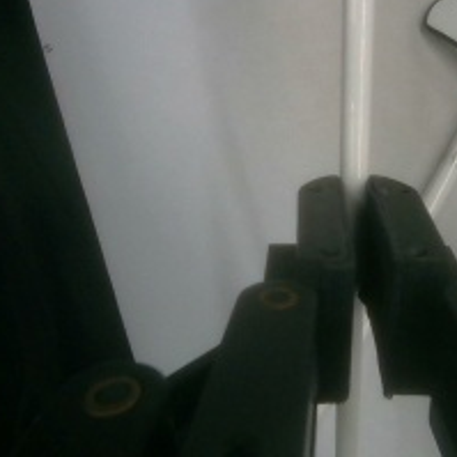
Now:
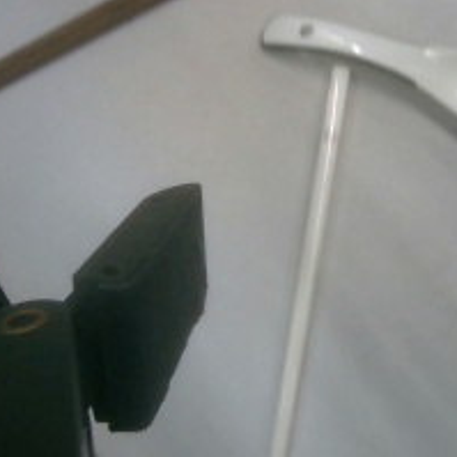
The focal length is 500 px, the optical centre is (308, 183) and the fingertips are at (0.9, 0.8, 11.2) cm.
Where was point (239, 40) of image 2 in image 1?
[400, 6]
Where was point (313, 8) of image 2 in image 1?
out of view
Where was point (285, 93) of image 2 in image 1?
[427, 87]
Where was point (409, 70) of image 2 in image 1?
out of view
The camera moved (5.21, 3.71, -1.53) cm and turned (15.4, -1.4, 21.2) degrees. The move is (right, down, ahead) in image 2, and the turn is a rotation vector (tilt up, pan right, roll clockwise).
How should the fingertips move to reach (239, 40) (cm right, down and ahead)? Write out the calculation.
Same point in image 1: (400, 6)
Lens distortion: small
Without the rotation = (400, 6) rotated by (-15.4, 1.4, -21.2) degrees = (364, 122)
Shift in x = 364 − 239 = 125 px
Pixels from centre = 364 − 308 = 56 px
Depth = (focal length × move right − pixels from centre × move ahead) ÷ shift = (500 × 5.21 − 56 × (-1.53)) ÷ 125 = (2605 − (-85.68)) ÷ 125 = 2690.68 ÷ 125 = 21.5 cm
Right of the camera = (x − centre x) × depth ÷ focal length = (239 − 308) × 21.5 ÷ 500 = -3.0 cm
Down from the camera = (y − centre y) × depth ÷ focal length = (40 − 183) × 21.5 ÷ 500 = -6.1 cm
From the fingertips = (right, down, depth) − fingertips = (-3.0, -6.1, 21.5) − (0.9, 0.8, 11.2) = (-3.9, -6.9, 10.3) cm
Between the fingers? no
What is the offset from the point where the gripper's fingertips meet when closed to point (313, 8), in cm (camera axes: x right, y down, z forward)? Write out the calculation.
Same point in image 1: out of view, so can't triangulate
Depth by eye ≈ 22.0 cm
Right of the camera = (x − centre x) × depth ÷ focal length = (313 − 308) × 22.0 ÷ 500 = 0.2 cm
Down from the camera = (y − centre y) × depth ÷ focal length = (8 − 183) × 22.0 ÷ 500 = -7.7 cm
From the fingertips = (right, down, depth) − fingertips = (0.2, -7.7, 22.0) − (0.9, 0.8, 11.2) = (-0.7, -8.5, 10.8) cm
Between the fingers? no
